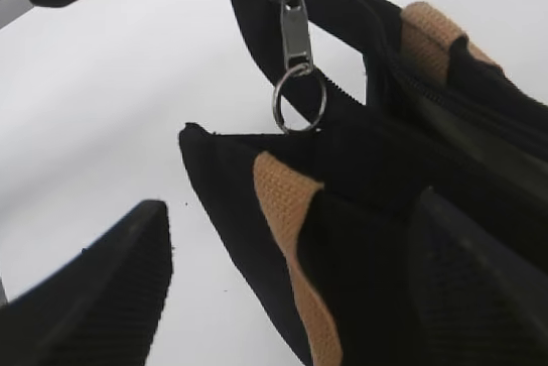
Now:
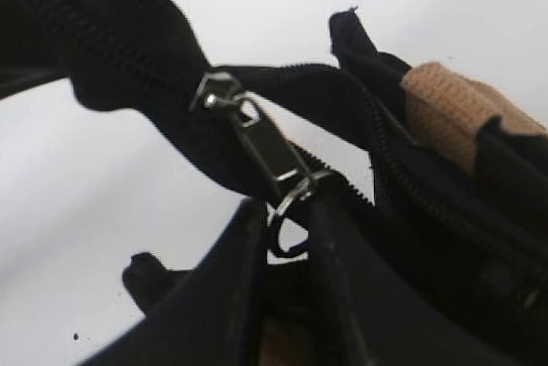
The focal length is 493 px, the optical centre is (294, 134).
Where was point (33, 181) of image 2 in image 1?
[51, 120]
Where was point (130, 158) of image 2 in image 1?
[144, 106]
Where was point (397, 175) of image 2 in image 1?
[393, 69]
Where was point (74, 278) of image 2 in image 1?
[85, 203]
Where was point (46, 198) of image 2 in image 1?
[63, 134]
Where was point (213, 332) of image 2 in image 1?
on the gripper
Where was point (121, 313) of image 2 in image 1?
hidden
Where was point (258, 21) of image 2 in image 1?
out of view
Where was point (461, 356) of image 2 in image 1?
on the gripper
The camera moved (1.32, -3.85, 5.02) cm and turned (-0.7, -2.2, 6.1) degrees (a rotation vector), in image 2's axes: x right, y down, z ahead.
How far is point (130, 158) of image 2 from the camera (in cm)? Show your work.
Same point in image 1: (144, 106)
Lens distortion: small
Corrected for the turn = (144, 106) rotated by (0.7, 2.2, -6.1) degrees = (162, 115)
Shift in y = 115 − 158 = -43 px
Pixels from centre = 115 − 134 = -19 px
Depth = (focal length × move down − pixels from centre × move ahead) ÷ shift = (493 × (-3.85) − (-19) × 5.02) ÷ (-43) = (-1898.05 − (-95.38)) ÷ (-43) = -1802.67 ÷ (-43) = 41.9 cm
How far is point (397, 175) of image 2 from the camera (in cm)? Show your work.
Same point in image 1: (393, 69)
Lens distortion: small
Corrected for the turn = (393, 69) rotated by (0.7, 2.2, -6.1) degrees = (405, 51)
Shift in y = 51 − 175 = -124 px
Pixels from centre = 51 − 134 = -83 px
Depth = (focal length × move down − pixels from centre × move ahead) ÷ shift = (493 × (-3.85) − (-83) × 5.02) ÷ (-124) = (-1898.05 − (-416.66)) ÷ (-124) = -1481.39 ÷ (-124) = 11.9 cm
